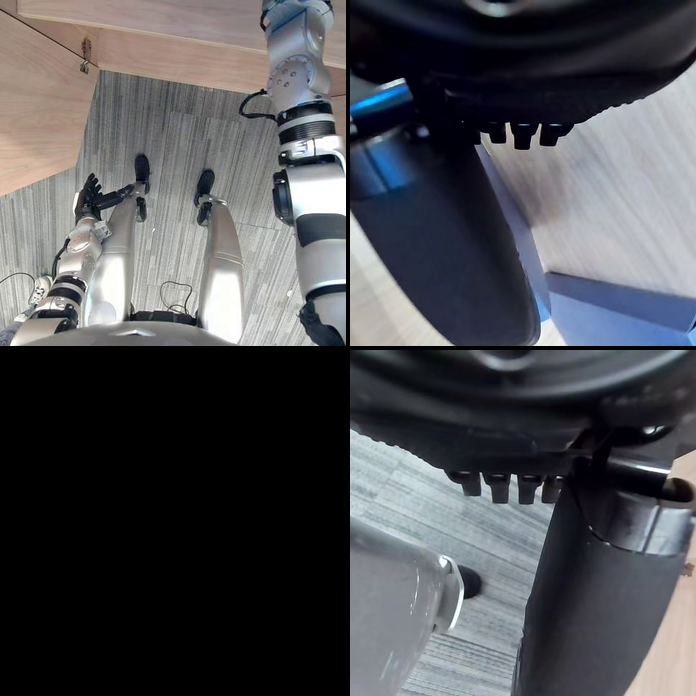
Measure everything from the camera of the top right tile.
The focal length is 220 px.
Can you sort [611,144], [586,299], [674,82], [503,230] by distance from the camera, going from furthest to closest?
[586,299] > [611,144] > [674,82] > [503,230]

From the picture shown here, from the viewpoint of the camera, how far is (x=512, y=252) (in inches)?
2.84

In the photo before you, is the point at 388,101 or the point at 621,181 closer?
the point at 388,101

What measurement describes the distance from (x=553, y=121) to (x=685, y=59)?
3.9cm

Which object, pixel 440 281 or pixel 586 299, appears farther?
pixel 586 299

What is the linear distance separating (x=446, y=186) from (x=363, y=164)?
17mm

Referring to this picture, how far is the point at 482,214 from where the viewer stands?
60 mm

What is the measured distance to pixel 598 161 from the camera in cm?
20.9

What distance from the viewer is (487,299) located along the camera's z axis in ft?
0.22

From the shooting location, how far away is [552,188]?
293 millimetres

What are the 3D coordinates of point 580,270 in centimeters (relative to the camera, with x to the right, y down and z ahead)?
(8.5, 14.6, 32.7)

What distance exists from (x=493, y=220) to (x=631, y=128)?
0.474 ft

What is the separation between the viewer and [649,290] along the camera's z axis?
0.765ft

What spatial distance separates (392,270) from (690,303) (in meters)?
0.24

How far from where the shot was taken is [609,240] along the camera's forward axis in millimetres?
252

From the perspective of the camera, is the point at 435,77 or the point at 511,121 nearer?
the point at 435,77

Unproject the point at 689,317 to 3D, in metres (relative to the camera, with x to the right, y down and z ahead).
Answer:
(0.138, 0.120, 0.181)

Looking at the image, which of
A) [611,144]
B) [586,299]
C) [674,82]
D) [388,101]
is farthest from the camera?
[586,299]

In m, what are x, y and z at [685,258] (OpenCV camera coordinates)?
(0.135, 0.071, 0.183)

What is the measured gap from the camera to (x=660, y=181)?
0.553 feet

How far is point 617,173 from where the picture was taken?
0.649 feet

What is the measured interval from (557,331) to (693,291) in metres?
0.22

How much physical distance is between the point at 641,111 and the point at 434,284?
0.16 meters
